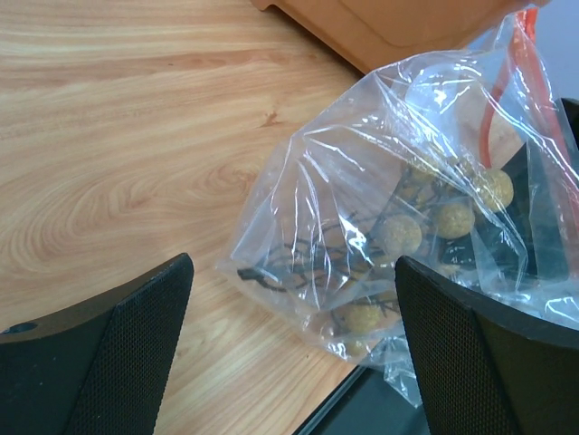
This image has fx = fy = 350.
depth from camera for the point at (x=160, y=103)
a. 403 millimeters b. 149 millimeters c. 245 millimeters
c

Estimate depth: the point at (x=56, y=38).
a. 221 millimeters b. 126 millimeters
a

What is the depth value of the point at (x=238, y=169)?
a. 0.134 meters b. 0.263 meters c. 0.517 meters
b

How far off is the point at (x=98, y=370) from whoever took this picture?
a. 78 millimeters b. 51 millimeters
a

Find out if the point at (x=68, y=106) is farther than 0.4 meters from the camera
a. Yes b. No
b

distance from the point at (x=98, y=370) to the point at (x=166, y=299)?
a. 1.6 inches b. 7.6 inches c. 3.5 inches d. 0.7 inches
a

